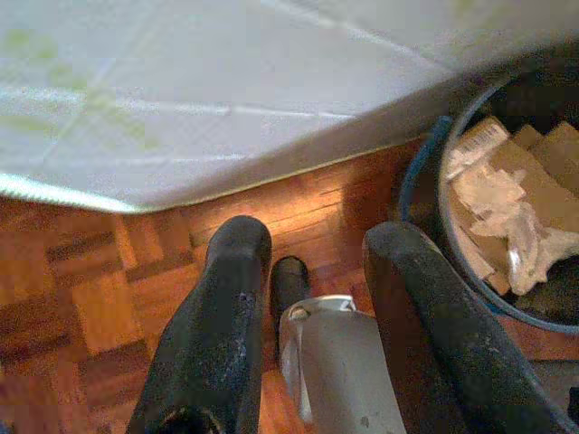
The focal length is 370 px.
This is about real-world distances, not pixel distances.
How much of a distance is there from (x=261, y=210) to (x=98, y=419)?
42.6cm

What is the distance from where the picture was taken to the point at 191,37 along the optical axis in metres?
0.157

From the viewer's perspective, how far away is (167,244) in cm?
60.9

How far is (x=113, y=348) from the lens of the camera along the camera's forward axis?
0.595 m

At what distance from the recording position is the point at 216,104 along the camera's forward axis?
0.752 feet

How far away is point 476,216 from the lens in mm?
510

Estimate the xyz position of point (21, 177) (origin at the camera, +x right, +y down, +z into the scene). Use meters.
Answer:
(-0.186, -0.027, 0.252)

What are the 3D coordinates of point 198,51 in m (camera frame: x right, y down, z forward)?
(-0.043, -0.076, 0.168)

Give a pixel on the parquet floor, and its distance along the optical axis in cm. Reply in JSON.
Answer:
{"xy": [99, 298], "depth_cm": 60.4}

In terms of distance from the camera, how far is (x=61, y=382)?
1.945 feet

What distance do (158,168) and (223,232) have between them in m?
0.268

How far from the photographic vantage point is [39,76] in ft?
0.498

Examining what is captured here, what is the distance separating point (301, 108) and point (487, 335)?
0.253 m

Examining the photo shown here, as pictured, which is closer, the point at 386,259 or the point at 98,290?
the point at 386,259

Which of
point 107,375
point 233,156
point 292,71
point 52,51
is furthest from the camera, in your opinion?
point 107,375

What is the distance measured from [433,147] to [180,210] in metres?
0.395

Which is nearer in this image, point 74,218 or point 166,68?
point 166,68

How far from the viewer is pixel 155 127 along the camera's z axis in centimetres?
23.7
